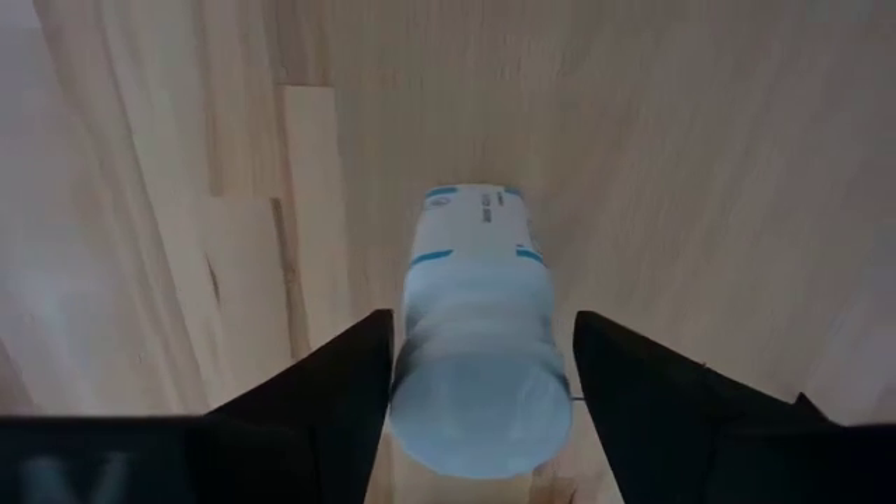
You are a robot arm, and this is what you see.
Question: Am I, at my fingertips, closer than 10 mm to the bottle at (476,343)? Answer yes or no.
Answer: no

